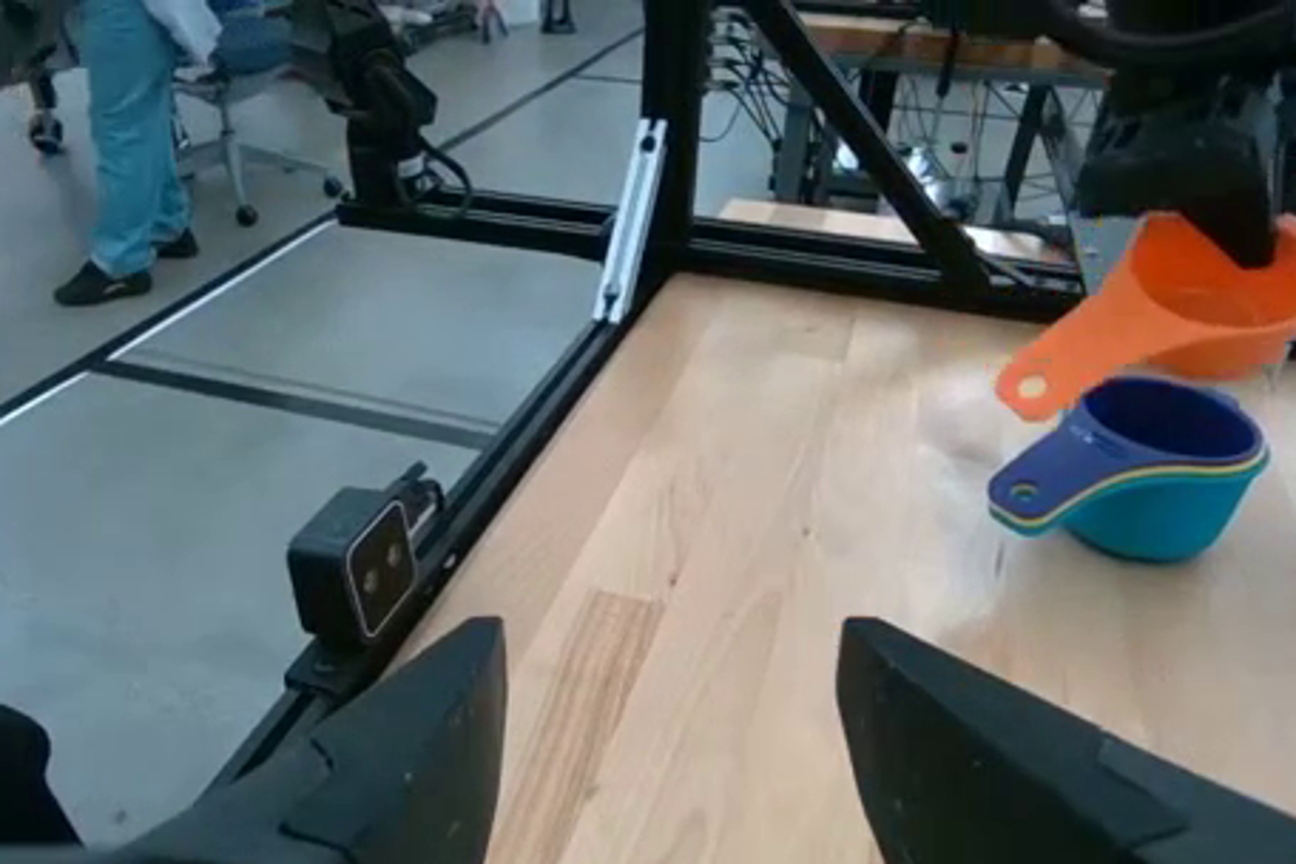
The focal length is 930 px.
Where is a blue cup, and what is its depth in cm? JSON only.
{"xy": [1149, 459], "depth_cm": 39.2}
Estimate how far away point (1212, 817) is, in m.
0.06
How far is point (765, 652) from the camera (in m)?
0.38
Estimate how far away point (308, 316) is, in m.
2.48
